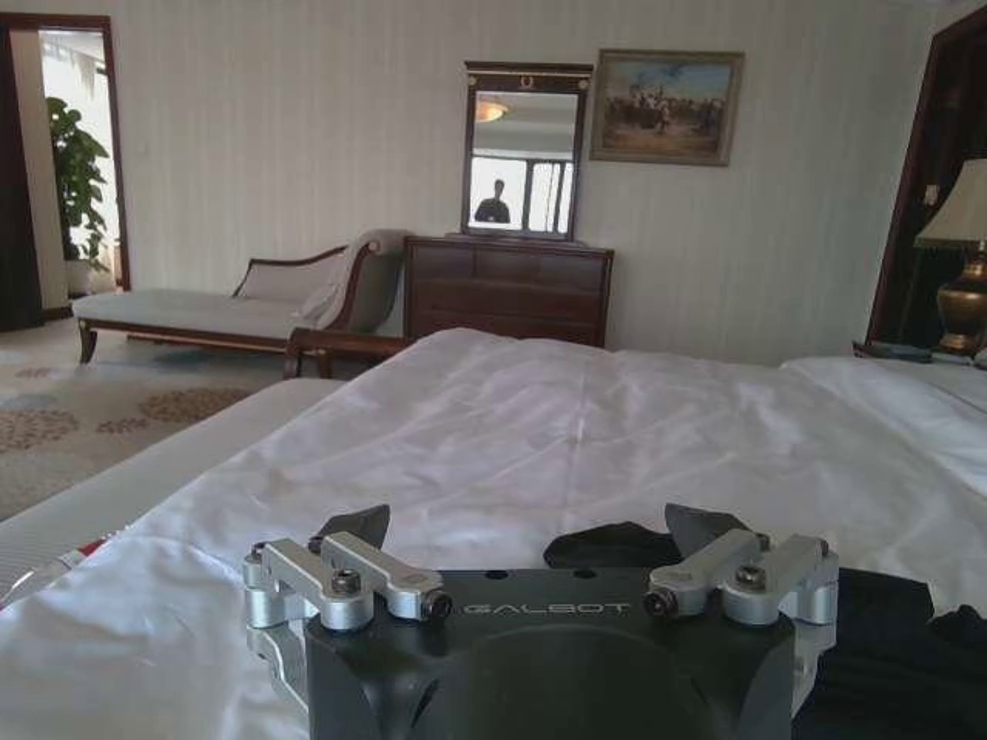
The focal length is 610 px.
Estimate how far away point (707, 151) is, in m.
3.504
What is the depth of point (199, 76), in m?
3.808
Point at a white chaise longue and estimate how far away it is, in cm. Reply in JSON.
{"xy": [233, 301], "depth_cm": 379.3}
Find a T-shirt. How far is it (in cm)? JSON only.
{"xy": [895, 649], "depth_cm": 51.3}
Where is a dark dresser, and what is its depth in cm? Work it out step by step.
Location: (508, 287)
Edge pixels: (407, 287), (609, 293)
Size in pixels = √((609 − 407)² + (293 − 287)²) = 202 px
Real size ≈ 112.7 cm
Depth = focal length × real size ÷ size in pixels = 610 × 112.7 ÷ 202 = 340.3 cm
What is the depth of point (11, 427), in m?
2.530
